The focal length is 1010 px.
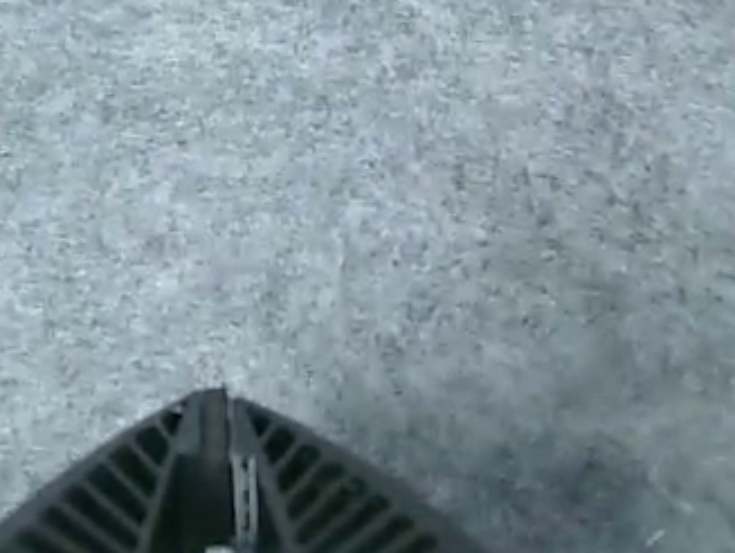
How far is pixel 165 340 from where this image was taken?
18.3 cm

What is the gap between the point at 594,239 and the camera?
0.20m

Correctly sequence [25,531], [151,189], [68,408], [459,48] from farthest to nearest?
[459,48], [151,189], [68,408], [25,531]

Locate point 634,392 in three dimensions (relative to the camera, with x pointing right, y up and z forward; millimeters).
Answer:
(47, -20, 184)

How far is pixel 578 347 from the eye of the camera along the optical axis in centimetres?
18.7

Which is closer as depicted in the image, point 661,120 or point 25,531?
point 25,531

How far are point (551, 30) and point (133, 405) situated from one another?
0.12m

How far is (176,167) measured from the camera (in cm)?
20.1

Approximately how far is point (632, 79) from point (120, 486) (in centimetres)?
15.1

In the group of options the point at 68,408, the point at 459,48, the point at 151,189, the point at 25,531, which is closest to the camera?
the point at 25,531

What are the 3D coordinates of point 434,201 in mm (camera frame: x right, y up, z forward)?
(13, 15, 200)

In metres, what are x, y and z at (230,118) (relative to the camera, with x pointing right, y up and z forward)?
(-0.028, 0.033, 0.207)

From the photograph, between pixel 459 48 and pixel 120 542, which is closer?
pixel 120 542

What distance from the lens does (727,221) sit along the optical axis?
0.661 ft

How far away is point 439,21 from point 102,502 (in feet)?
0.49

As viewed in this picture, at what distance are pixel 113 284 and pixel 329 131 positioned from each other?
5.4cm

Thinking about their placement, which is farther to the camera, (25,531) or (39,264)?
(39,264)

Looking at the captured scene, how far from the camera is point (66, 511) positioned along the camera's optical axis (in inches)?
3.99

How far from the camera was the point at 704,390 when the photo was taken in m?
0.18

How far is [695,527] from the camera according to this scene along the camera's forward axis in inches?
6.83

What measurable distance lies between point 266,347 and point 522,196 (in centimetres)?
5.9

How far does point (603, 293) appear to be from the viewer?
0.632 ft

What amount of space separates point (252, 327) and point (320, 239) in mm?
22
